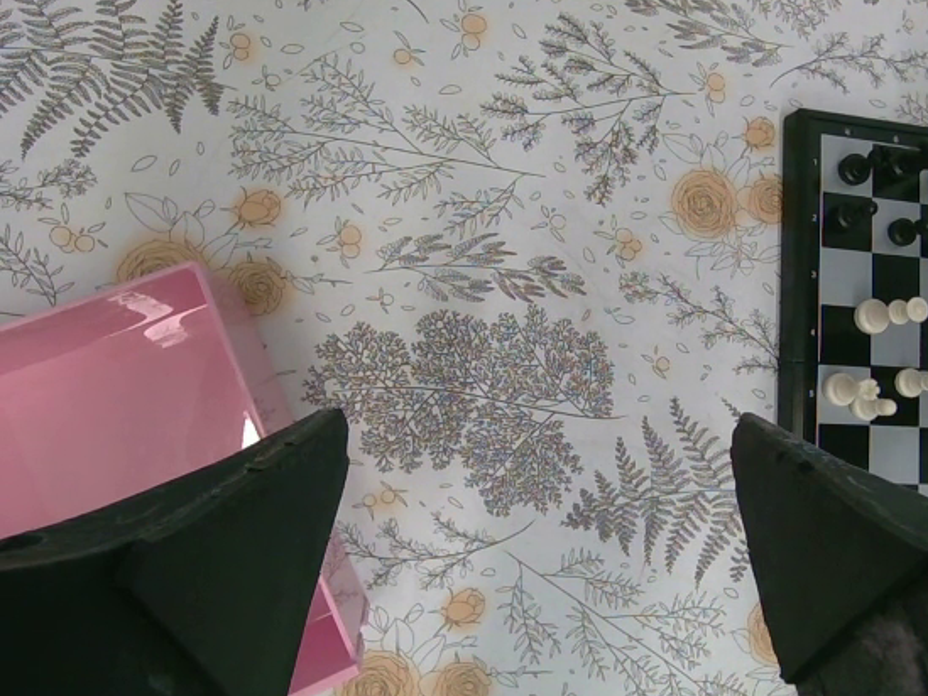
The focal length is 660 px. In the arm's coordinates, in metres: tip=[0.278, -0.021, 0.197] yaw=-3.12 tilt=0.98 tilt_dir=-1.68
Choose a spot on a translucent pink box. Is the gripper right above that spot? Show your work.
Translucent pink box: at (132, 386)
Spot straight below the gripper: (463, 416)
Offset right in the image ≈ -0.153 m
Offset up in the image ≈ 0.011 m
Image right, in the arm's axes = (cos(yaw), sin(yaw)) = (cos(-3.12), sin(-3.12)) = (-1.000, -0.022)
Image up, in the arm's axes = (-sin(yaw), cos(yaw)) = (0.022, -1.000)
Move = offset right * image right + offset up * image up = -0.153 * (-1.000, -0.022) + 0.011 * (0.022, -1.000) = (0.153, -0.008) m
Goal = tip + move = (0.278, -0.021) + (0.153, -0.008) = (0.431, -0.029) m
Length of the move = sqrt(0.153^2 + (-0.008)^2) = 0.153 m
Lined up (within 0.02 m)? 0.153 >= 0.02, so no
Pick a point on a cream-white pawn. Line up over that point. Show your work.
Cream-white pawn: at (910, 382)
Spot straight below the gripper: (463, 416)
Offset right in the image ≈ 0.243 m
Offset up in the image ≈ 0.022 m
Image right, in the arm's axes = (cos(yaw), sin(yaw)) = (cos(-3.12), sin(-3.12)) = (-1.000, -0.022)
Image up, in the arm's axes = (-sin(yaw), cos(yaw)) = (0.022, -1.000)
Move = offset right * image right + offset up * image up = 0.243 * (-1.000, -0.022) + 0.022 * (0.022, -1.000) = (-0.243, -0.027) m
Goal = tip + move = (0.278, -0.021) + (-0.243, -0.027) = (0.035, -0.048) m
Length of the move = sqrt((-0.243)^2 + (-0.027)^2) = 0.244 m
Lined up already (within 0.02 m)? 0.244 >= 0.02, so no
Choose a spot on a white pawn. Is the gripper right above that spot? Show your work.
White pawn: at (873, 318)
Spot straight below the gripper: (463, 416)
Offset right in the image ≈ 0.218 m
Offset up in the image ≈ 0.056 m
Image right, in the arm's axes = (cos(yaw), sin(yaw)) = (cos(-3.12), sin(-3.12)) = (-1.000, -0.022)
Image up, in the arm's axes = (-sin(yaw), cos(yaw)) = (0.022, -1.000)
Move = offset right * image right + offset up * image up = 0.218 * (-1.000, -0.022) + 0.056 * (0.022, -1.000) = (-0.217, -0.061) m
Goal = tip + move = (0.278, -0.021) + (-0.217, -0.061) = (0.061, -0.082) m
Length of the move = sqrt((-0.217)^2 + (-0.061)^2) = 0.225 m
Lined up (within 0.02 m)? 0.225 >= 0.02, so no
